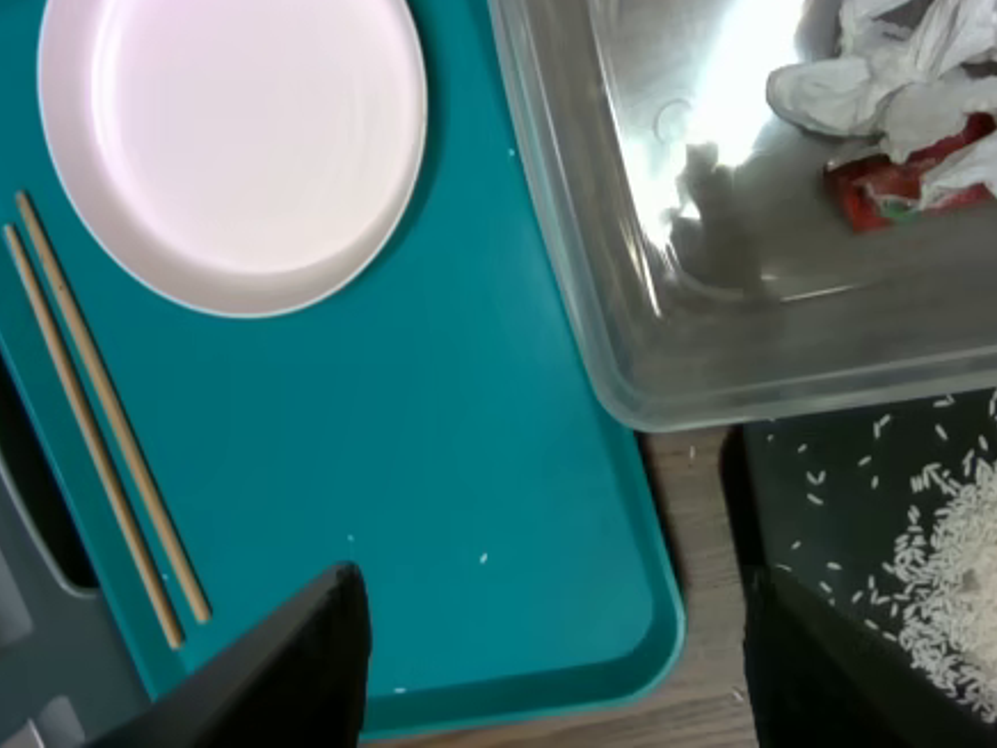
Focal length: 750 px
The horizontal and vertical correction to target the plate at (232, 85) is 145 mm left and 35 mm up.
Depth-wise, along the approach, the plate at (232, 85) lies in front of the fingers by 272 mm.
